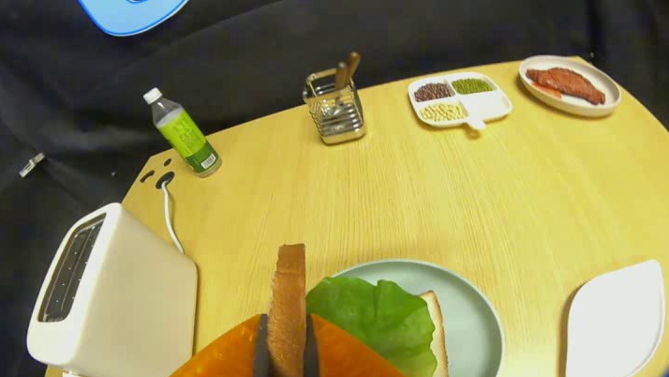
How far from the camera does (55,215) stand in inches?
27.09

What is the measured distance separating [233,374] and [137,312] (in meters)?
0.22

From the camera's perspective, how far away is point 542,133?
364mm

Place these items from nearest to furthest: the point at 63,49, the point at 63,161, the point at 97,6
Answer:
the point at 97,6 → the point at 63,49 → the point at 63,161

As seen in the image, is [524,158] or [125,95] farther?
[125,95]

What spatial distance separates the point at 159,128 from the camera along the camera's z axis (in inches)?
19.33

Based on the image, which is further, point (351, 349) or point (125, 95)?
point (125, 95)

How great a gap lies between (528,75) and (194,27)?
672 mm

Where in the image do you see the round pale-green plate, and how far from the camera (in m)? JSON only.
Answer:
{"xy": [479, 320], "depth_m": 0.225}

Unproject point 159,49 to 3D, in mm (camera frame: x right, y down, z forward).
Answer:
(-381, -372, 548)

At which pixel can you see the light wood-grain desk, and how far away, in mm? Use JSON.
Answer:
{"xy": [431, 196], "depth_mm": 366}

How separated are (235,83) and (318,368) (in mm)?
685

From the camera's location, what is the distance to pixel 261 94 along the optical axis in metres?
0.67

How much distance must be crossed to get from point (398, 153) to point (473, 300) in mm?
266

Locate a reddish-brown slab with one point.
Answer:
(570, 83)

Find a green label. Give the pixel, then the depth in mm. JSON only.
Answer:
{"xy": [184, 134], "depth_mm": 514}

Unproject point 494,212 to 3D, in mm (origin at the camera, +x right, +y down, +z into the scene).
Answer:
(184, 29, 318)

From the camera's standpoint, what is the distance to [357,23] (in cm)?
53.9

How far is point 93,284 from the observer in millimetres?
188

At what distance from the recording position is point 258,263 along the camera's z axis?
1.211ft

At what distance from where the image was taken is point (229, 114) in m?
0.71
